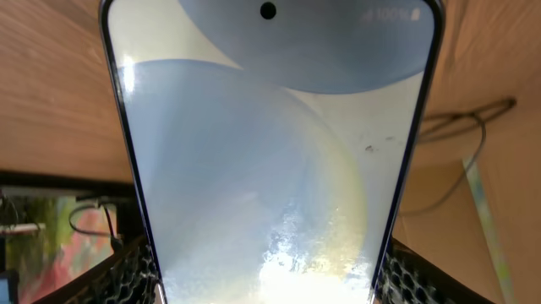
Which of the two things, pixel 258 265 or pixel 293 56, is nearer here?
pixel 293 56

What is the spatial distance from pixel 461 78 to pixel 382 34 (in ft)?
0.795

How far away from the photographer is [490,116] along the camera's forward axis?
1.298ft

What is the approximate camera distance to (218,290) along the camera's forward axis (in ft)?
0.300

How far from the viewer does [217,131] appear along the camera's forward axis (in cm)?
7.0

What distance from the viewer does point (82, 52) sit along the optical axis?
0.147m

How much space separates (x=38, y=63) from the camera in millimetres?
151

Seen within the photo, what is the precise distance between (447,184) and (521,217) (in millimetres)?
247

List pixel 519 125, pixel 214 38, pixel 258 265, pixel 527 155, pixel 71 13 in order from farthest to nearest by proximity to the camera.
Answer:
pixel 527 155 → pixel 519 125 → pixel 71 13 → pixel 258 265 → pixel 214 38

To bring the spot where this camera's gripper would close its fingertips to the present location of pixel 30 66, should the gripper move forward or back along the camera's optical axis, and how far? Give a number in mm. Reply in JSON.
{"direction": "forward", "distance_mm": 57}

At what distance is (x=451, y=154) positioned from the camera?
0.709 meters

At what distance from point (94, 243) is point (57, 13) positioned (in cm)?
148.3

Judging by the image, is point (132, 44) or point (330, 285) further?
point (330, 285)

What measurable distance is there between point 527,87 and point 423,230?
703mm

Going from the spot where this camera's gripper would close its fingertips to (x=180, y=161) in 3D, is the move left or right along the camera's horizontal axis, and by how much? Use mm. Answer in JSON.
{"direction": "left", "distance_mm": 23}

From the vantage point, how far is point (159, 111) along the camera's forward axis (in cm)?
6.9

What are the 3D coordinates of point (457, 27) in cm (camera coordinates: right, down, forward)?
(11.7, -7.8, 17.0)

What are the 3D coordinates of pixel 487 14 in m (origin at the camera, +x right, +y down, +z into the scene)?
(0.129, -0.082, 0.162)

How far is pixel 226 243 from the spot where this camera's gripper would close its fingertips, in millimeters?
18

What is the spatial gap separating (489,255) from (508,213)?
20.6cm

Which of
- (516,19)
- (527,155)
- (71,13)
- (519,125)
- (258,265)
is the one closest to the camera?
(258,265)

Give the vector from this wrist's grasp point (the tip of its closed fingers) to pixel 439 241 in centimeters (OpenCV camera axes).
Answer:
(53.5, 24.7, 76.8)

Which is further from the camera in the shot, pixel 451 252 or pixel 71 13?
pixel 451 252

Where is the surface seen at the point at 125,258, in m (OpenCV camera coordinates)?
(-0.039, 0.029, 0.074)

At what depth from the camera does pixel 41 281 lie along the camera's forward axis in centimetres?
133.3

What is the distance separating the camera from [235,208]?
7.9 cm
